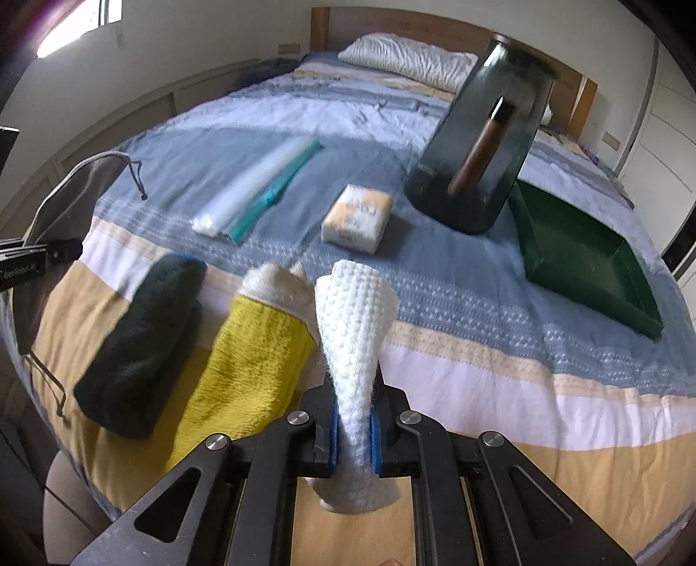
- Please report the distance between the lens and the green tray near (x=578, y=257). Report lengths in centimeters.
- 29.9 cm
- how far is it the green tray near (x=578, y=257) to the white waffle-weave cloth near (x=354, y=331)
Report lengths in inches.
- 15.6 in
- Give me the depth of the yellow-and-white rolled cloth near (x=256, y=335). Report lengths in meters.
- 0.154 m
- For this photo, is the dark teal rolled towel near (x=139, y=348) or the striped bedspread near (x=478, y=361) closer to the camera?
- the dark teal rolled towel
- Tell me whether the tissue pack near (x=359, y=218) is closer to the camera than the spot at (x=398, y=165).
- yes
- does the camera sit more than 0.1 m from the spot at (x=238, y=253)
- yes
